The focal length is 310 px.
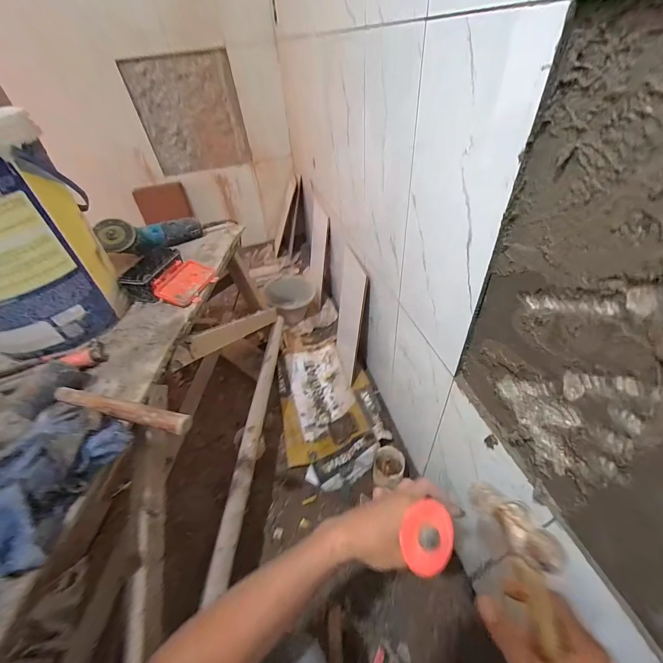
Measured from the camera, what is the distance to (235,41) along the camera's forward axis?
1486 mm

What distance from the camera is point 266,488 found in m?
1.03

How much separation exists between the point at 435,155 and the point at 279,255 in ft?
5.35

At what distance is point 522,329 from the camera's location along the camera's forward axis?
1.332 feet

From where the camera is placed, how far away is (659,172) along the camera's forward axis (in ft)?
0.77

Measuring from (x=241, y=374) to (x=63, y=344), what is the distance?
0.78 metres

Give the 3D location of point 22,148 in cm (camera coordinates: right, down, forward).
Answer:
(-47.0, -27.9, 47.3)

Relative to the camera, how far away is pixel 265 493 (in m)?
1.02

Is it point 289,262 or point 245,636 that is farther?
point 289,262

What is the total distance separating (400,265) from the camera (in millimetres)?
718

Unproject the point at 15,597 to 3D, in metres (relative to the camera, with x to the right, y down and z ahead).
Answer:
(-0.353, 0.298, 0.348)

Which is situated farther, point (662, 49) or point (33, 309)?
point (33, 309)

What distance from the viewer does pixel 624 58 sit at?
0.789ft

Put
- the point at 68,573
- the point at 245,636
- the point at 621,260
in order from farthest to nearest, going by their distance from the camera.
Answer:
the point at 68,573 > the point at 245,636 > the point at 621,260

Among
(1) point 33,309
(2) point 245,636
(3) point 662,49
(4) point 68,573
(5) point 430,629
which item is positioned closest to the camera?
(3) point 662,49

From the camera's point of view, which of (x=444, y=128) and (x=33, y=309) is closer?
(x=444, y=128)

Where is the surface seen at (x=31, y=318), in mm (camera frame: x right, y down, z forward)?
(-536, -23, 557)

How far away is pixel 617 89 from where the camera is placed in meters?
0.25

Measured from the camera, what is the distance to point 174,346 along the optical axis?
2.051 ft

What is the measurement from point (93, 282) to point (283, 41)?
1.56 meters

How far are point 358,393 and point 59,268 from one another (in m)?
0.93

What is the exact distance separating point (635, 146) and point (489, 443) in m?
0.44

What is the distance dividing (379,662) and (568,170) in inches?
38.28
